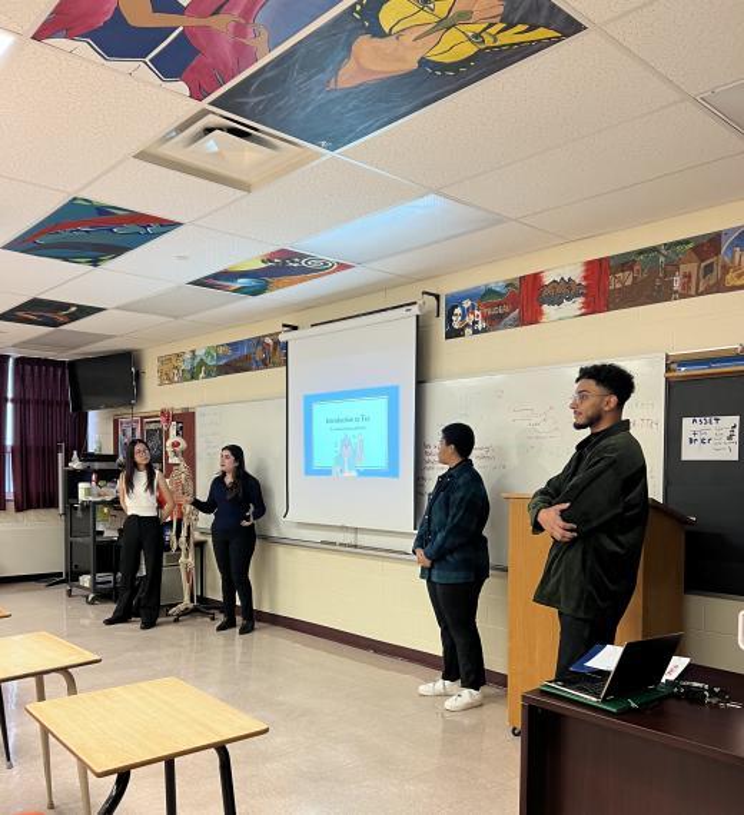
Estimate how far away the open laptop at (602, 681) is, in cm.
174.9
